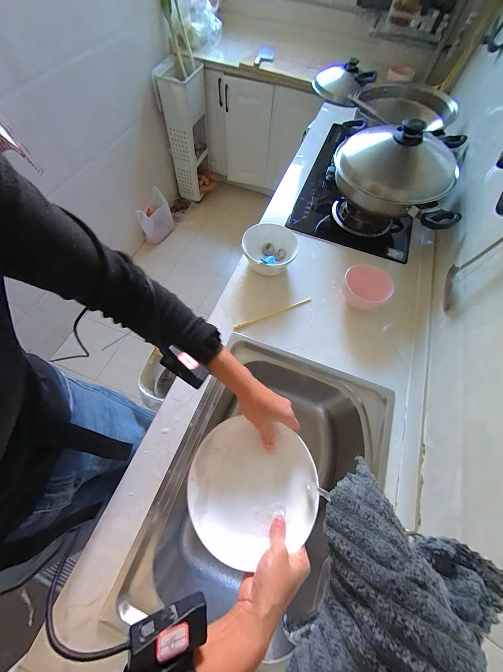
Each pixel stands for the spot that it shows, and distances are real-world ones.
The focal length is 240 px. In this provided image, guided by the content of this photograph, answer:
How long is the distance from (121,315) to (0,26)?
127.8 centimetres

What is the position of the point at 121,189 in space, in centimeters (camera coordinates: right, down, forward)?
(-70.7, -80.0, 132.6)

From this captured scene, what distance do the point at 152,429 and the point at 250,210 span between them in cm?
172.3

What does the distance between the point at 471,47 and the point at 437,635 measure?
6.038ft

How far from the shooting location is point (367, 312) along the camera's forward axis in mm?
714

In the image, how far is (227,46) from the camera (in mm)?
1402

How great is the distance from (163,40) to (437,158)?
1.50 meters

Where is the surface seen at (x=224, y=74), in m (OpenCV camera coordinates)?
(-0.146, -1.385, 1.289)

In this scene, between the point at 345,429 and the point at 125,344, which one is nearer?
the point at 345,429

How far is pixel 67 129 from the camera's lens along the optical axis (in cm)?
107.8

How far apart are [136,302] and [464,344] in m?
0.61

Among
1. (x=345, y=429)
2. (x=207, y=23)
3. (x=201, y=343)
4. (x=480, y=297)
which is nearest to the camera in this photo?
(x=201, y=343)

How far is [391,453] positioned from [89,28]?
1.80 metres

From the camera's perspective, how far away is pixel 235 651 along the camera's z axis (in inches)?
9.67

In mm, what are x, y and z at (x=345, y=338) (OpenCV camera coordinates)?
(256, 5, 663)

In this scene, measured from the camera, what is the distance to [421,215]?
648 mm

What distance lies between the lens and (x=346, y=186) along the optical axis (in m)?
0.71

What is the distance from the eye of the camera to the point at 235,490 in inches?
15.19

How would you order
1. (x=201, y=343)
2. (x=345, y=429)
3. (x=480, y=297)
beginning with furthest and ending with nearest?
(x=345, y=429)
(x=480, y=297)
(x=201, y=343)

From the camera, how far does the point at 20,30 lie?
84.3 cm

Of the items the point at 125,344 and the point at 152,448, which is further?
the point at 125,344

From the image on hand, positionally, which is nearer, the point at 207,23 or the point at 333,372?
the point at 333,372

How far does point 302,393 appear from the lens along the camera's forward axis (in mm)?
703
